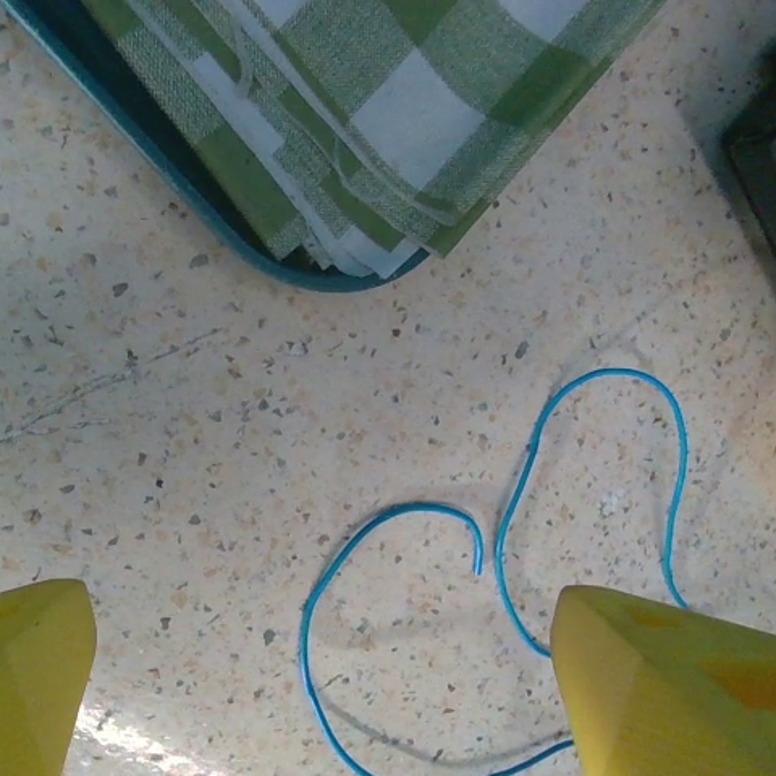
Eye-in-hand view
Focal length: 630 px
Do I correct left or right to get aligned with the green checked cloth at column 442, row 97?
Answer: I'm going with right.
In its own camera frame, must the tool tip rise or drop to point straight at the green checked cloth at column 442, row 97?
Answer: Up.
